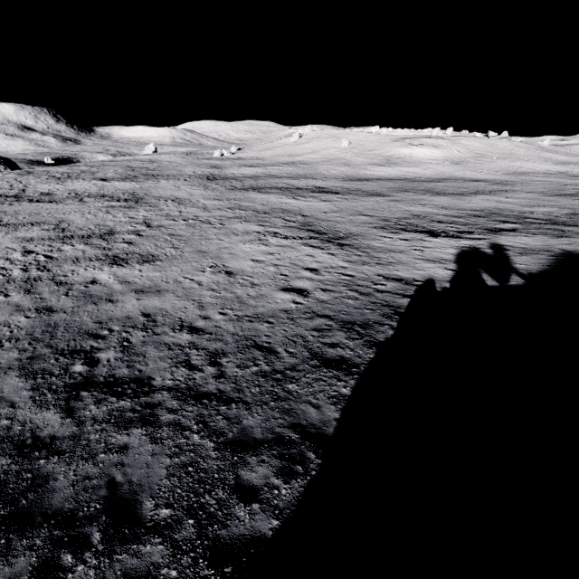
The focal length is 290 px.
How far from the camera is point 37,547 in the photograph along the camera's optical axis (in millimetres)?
4969

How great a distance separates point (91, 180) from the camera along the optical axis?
2093 inches

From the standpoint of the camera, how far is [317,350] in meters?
10.3

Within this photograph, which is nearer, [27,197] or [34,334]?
[34,334]

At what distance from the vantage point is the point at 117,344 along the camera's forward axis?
11.1 metres

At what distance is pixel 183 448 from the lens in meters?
6.71

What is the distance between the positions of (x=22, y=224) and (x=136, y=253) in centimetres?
1543

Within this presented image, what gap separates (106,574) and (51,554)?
1.18m

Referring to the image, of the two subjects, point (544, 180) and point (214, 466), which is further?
point (544, 180)

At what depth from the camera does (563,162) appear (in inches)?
3036

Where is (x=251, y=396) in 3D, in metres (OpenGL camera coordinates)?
(-1.07, -3.06, -8.25)

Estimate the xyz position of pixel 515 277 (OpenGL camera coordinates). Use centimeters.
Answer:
(1241, 67, -1591)

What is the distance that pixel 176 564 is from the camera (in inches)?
181

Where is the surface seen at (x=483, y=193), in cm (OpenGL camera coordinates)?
(2956, 1467, -4409)

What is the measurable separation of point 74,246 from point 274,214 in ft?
57.8

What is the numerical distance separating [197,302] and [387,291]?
31.2 feet

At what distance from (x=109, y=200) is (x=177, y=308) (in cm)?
3155

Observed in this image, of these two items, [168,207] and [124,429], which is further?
[168,207]

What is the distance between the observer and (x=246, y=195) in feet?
133

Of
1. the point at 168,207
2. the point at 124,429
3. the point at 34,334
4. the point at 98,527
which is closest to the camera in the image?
the point at 98,527

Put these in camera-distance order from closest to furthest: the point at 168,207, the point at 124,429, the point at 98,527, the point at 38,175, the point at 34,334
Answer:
1. the point at 98,527
2. the point at 124,429
3. the point at 34,334
4. the point at 168,207
5. the point at 38,175

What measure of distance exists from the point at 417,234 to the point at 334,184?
3065 centimetres

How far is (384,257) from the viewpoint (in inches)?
769
